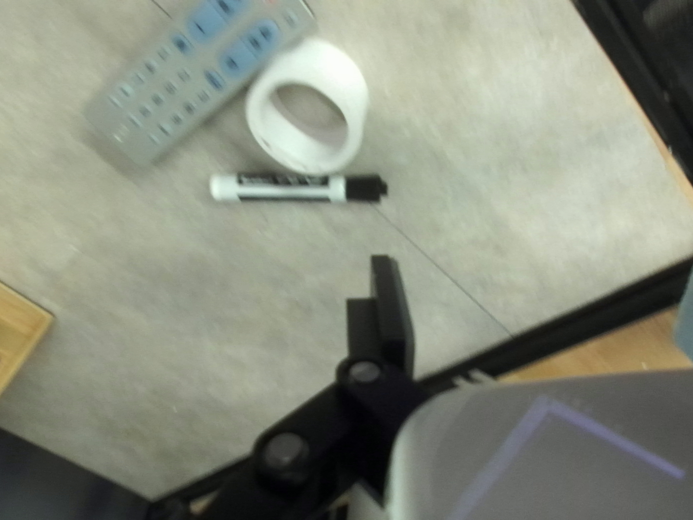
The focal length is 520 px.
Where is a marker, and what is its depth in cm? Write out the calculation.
Location: (298, 188)
Opposite edges: (209, 186), (387, 188)
Span in pixels = √((387 - 209)² + (188 - 186)²) = 178 px
True span ≈ 12.3 cm
Distance from the camera = focal length · true span / span in pixels = 520 · 12.3 / 178 = 35.9 cm
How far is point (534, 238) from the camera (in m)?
0.374
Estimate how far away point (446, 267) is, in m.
0.405
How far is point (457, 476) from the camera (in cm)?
6.9
